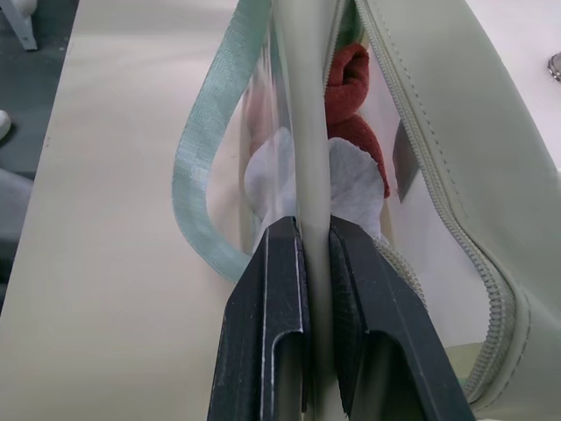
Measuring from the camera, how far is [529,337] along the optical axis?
6.8 centimetres

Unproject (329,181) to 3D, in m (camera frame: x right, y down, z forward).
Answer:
(0.013, -0.007, 0.081)

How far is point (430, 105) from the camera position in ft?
0.30

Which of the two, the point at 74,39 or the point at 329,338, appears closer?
the point at 329,338

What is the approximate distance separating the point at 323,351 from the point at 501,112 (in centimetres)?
7.9

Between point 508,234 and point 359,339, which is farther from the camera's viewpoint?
point 508,234

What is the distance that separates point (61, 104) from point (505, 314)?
12.34 inches

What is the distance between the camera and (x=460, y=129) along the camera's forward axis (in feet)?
0.30

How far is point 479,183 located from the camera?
8.7cm

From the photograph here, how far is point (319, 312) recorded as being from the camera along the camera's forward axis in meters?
0.07

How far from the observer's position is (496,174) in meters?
0.09

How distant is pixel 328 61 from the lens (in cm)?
9.4

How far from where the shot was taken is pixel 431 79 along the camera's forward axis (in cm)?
9.4

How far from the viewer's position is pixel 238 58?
6.02 inches

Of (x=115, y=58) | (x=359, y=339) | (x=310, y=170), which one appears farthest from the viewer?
(x=115, y=58)

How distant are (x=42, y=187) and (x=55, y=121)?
0.198 feet

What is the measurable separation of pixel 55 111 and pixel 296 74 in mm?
260

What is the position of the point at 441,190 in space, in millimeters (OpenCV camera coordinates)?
(41, -5, 86)

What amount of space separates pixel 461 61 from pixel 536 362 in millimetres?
78

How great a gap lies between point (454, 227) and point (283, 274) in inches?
1.77

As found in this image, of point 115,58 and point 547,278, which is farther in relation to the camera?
point 115,58

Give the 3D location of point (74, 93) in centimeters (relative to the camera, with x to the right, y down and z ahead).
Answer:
(-16.3, -9.4, 27.9)

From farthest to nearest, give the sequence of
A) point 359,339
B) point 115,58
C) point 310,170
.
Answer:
point 115,58, point 310,170, point 359,339
